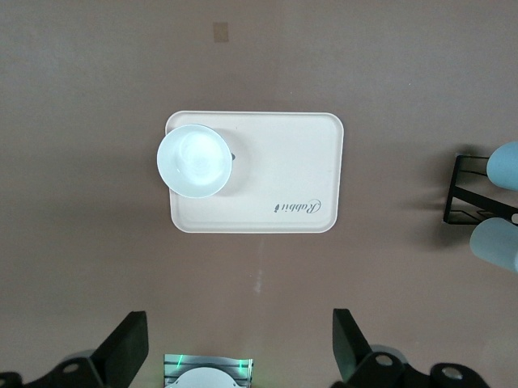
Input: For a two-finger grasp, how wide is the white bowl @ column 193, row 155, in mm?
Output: around 120 millimeters
